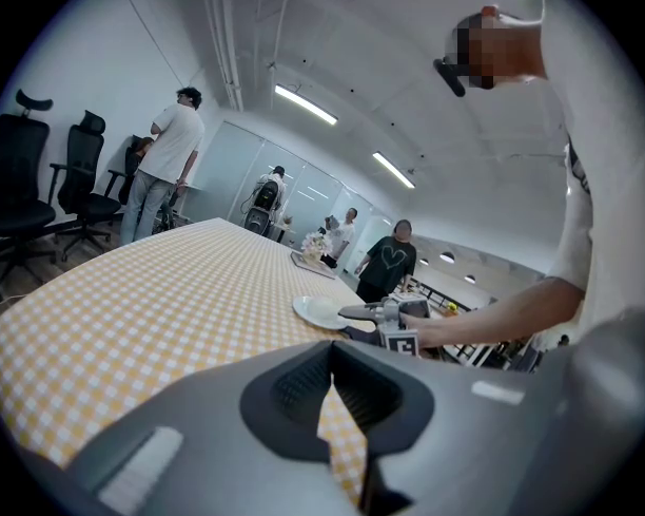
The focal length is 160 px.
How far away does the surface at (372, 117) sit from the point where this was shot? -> Approximately 100 inches.
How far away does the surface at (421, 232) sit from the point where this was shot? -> Approximately 160 inches.
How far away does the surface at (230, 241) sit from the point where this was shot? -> Approximately 24 inches.
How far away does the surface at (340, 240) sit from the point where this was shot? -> Approximately 108 inches.
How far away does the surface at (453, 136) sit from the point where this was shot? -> Approximately 80 inches.
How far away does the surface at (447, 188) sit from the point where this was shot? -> Approximately 139 inches.
